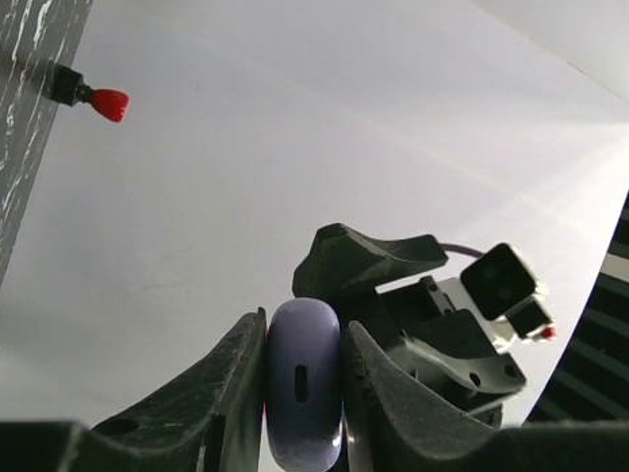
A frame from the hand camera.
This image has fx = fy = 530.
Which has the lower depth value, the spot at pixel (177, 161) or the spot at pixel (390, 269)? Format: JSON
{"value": "spot at pixel (390, 269)"}
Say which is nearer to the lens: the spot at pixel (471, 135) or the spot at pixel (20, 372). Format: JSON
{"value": "spot at pixel (20, 372)"}
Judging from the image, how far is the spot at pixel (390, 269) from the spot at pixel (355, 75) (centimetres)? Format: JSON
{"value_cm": 55.7}
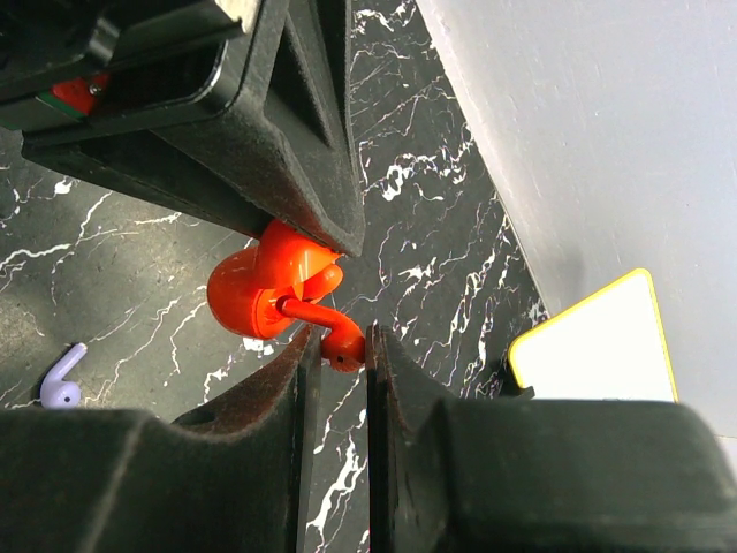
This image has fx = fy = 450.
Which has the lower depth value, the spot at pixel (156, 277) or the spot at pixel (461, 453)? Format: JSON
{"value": "spot at pixel (461, 453)"}
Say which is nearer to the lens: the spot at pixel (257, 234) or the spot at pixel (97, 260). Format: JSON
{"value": "spot at pixel (257, 234)"}
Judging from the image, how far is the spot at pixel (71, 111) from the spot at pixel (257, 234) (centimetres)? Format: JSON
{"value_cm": 6.5}
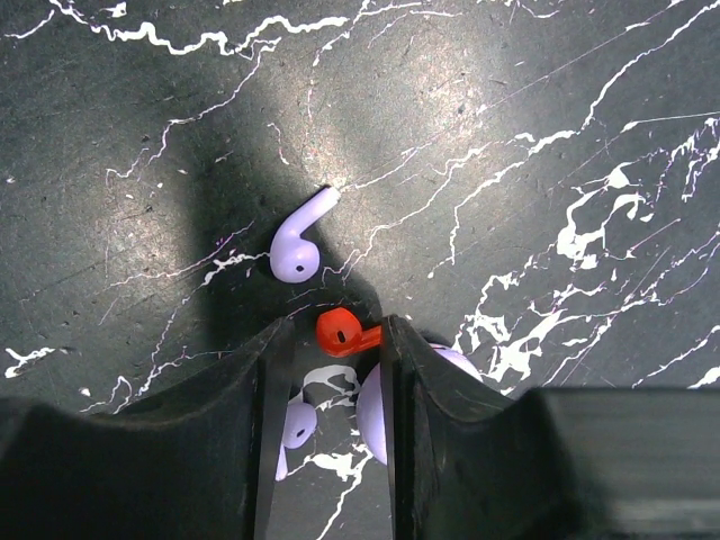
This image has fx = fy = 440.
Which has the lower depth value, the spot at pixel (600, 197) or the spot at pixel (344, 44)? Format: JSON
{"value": "spot at pixel (344, 44)"}
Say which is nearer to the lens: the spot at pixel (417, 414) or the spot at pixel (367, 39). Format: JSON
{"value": "spot at pixel (417, 414)"}
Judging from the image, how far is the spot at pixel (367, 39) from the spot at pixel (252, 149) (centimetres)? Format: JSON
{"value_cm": 4.8}
